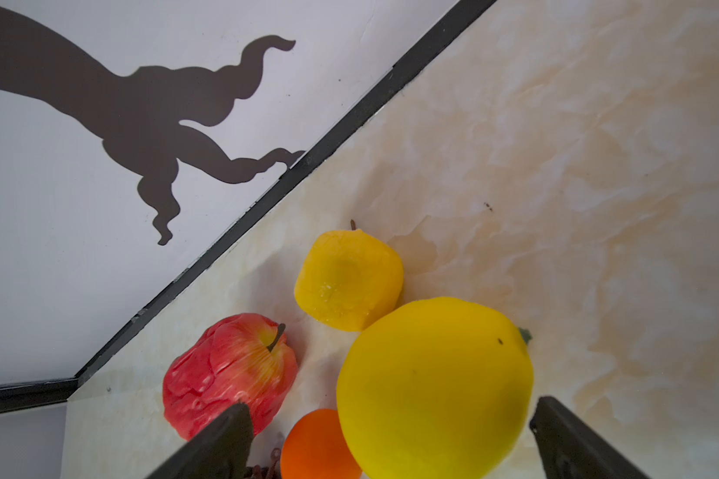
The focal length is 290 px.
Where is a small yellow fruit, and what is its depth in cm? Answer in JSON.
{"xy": [347, 280], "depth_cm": 13.8}
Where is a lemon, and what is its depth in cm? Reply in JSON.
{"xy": [433, 397], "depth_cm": 9.8}
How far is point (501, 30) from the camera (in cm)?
16.5
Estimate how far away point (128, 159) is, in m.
0.24
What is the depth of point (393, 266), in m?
0.15
